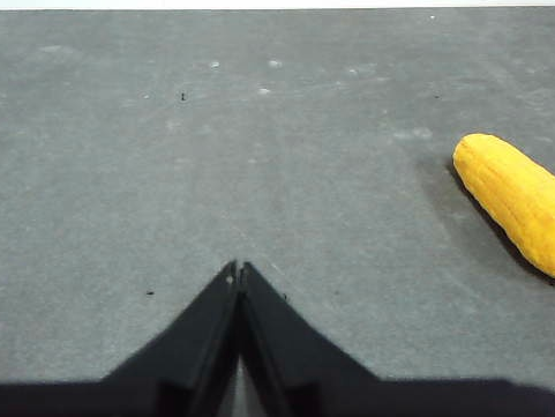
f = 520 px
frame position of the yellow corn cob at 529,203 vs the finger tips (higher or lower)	higher
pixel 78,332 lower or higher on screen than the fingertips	lower
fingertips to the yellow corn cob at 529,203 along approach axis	0.154 meters
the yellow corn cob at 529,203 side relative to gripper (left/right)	right
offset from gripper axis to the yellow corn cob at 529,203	0.162 meters right, then 0.046 meters down
